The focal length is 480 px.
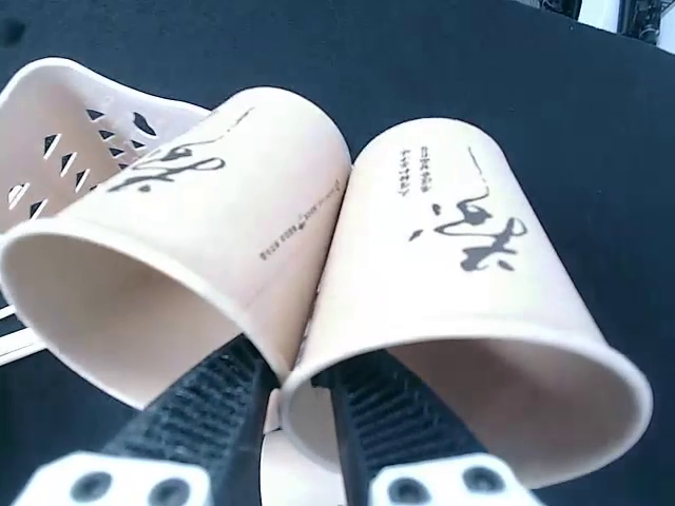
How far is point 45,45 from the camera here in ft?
1.13

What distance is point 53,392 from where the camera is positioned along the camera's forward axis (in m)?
0.32

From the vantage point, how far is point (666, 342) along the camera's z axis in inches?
13.17

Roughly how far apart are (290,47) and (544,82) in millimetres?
192

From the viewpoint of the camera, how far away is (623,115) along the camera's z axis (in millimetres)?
360

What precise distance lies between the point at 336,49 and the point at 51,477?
339 millimetres

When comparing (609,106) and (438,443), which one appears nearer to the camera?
(438,443)

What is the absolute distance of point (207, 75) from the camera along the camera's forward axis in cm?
34.6

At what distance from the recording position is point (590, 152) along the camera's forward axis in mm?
354

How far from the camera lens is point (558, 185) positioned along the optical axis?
34.8 cm

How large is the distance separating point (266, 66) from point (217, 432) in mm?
311

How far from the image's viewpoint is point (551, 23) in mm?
371

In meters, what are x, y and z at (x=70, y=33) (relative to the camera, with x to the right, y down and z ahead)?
(-0.188, -0.154, 0.346)

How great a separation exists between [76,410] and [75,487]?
28.2 centimetres

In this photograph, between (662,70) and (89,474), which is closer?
(89,474)

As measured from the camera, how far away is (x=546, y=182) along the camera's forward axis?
34.8 cm

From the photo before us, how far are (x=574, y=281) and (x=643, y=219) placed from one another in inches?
2.82

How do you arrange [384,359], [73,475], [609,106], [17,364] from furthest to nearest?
1. [609,106]
2. [17,364]
3. [384,359]
4. [73,475]

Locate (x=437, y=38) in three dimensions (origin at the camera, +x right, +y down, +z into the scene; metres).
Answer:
(0.080, -0.157, 0.363)

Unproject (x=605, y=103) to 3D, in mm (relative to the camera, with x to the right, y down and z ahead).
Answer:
(206, -107, 361)

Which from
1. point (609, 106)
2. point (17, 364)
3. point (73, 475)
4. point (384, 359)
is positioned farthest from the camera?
point (609, 106)

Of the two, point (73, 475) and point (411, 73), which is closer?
point (73, 475)

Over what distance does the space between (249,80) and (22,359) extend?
24.6cm
